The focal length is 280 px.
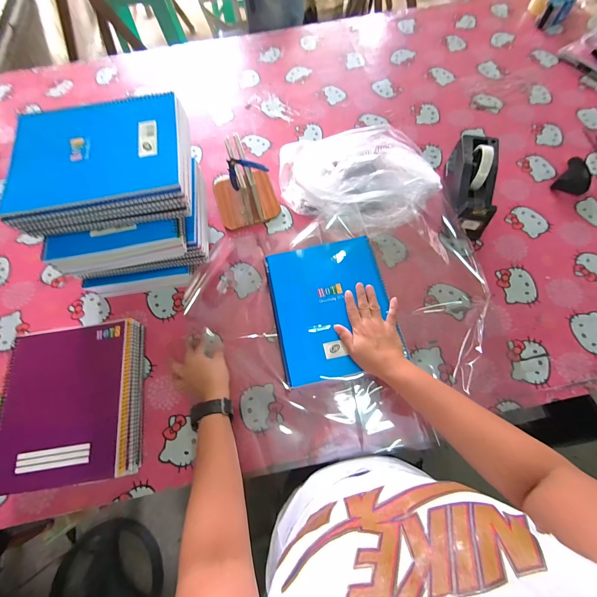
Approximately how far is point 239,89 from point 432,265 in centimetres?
73.8

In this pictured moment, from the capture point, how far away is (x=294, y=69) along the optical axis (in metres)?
0.85

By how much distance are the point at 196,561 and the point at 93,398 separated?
1.116ft

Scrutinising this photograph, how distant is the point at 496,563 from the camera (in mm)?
190

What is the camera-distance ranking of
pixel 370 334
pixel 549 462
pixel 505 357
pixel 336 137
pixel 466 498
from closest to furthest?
1. pixel 466 498
2. pixel 549 462
3. pixel 370 334
4. pixel 505 357
5. pixel 336 137

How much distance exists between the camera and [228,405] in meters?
0.45

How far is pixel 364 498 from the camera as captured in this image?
0.887 ft

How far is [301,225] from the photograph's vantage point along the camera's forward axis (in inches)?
25.38

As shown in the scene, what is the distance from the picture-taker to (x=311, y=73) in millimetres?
844

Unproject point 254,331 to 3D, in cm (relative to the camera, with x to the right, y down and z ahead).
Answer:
(-8.7, 6.6, 56.3)

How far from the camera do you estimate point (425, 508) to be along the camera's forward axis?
242 millimetres

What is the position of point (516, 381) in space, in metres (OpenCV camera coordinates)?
(0.393, 0.150, 0.512)

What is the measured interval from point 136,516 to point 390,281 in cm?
131.6

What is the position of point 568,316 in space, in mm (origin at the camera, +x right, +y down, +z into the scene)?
(524, 34, 551)

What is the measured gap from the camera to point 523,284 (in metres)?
0.57

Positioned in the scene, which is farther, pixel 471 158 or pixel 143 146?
pixel 471 158

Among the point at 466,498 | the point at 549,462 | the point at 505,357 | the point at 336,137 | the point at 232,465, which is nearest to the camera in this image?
the point at 466,498

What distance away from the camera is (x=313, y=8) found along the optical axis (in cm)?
178.4

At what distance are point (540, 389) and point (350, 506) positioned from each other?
0.46 m

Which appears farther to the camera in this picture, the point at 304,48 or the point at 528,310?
the point at 304,48

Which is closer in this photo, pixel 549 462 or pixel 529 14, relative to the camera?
pixel 549 462

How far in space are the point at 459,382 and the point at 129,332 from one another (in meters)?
0.60

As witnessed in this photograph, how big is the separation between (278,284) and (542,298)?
20.66 inches
